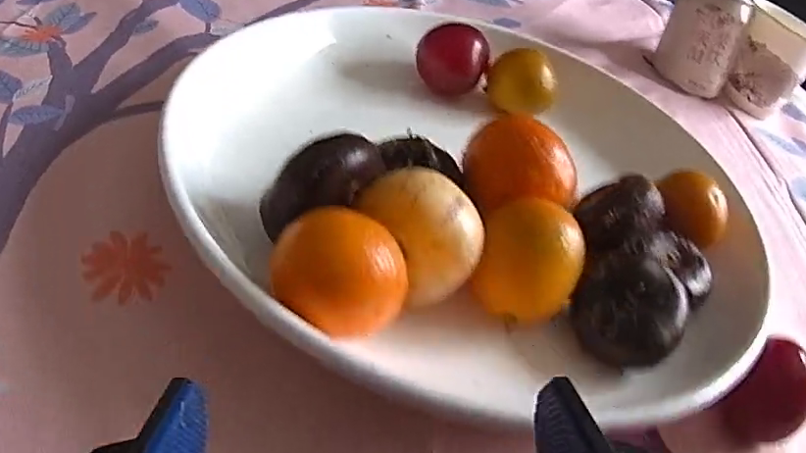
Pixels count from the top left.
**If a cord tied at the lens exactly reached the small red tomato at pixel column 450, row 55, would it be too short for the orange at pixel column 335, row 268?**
no

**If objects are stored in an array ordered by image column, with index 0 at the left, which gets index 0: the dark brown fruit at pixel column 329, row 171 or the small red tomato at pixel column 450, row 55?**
the dark brown fruit

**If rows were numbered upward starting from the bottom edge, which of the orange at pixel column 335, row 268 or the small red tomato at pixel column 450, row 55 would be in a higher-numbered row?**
the small red tomato

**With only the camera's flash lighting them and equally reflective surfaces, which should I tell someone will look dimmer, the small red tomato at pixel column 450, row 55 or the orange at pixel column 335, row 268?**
the small red tomato

